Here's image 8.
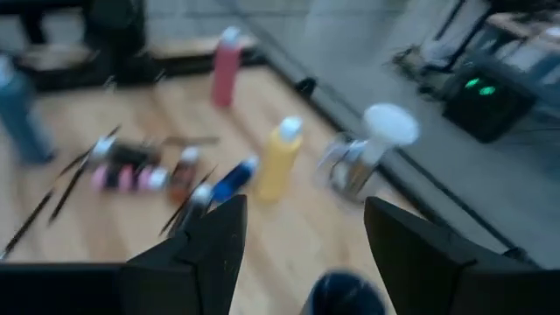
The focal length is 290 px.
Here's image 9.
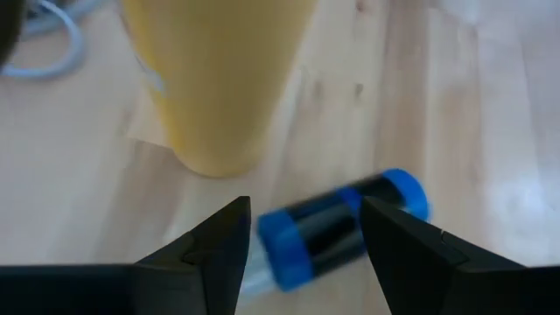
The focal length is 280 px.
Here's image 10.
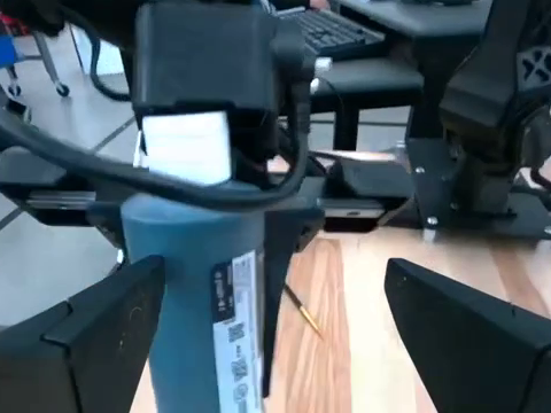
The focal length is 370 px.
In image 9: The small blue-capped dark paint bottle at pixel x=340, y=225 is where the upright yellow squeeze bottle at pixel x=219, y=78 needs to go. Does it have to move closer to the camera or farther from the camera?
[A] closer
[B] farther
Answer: [B]
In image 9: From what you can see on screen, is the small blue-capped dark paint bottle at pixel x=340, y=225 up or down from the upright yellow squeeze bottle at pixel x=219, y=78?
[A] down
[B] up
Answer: [A]
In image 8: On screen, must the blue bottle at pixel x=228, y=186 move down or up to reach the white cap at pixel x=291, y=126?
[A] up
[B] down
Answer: [A]
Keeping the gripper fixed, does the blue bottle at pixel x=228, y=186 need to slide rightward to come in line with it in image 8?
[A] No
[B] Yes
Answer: [B]
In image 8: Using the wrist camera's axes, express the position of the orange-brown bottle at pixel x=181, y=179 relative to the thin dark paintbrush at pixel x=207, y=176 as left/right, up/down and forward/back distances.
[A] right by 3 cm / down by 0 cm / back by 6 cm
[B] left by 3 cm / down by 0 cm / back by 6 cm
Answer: [B]
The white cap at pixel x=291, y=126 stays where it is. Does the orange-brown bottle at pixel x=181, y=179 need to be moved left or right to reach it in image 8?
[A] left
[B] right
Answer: [B]
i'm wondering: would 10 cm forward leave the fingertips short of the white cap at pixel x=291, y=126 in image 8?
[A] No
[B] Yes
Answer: [B]
